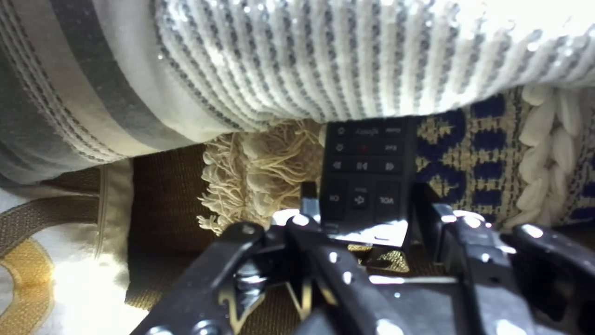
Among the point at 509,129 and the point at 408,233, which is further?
the point at 509,129

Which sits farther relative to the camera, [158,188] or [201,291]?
[158,188]

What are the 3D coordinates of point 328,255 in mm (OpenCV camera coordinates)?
(8, 25, 98)

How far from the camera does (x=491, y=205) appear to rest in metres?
0.232

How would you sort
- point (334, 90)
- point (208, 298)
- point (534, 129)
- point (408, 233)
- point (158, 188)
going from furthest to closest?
point (158, 188), point (534, 129), point (408, 233), point (334, 90), point (208, 298)

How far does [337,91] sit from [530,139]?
0.494 ft

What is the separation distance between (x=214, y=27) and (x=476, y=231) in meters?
0.116

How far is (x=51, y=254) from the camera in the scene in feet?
0.735

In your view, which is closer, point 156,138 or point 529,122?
point 156,138

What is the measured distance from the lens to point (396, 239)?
0.504 feet

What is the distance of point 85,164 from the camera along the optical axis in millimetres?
207

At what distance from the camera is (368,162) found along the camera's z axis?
16.4cm

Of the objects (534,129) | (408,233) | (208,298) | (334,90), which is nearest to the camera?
(208,298)

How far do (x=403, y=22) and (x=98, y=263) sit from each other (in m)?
0.254

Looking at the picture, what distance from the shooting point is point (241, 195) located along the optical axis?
24.9 centimetres

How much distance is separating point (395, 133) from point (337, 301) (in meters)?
0.104

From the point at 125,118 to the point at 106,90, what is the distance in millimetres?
15

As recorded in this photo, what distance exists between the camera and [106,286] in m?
0.250

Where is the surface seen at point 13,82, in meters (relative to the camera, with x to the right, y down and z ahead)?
(-0.144, -0.043, 0.171)

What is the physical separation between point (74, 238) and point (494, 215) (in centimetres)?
29.1

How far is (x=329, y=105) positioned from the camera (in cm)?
14.5

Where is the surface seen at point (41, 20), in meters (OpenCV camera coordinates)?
(-0.109, -0.062, 0.144)

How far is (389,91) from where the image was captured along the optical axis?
0.121 meters
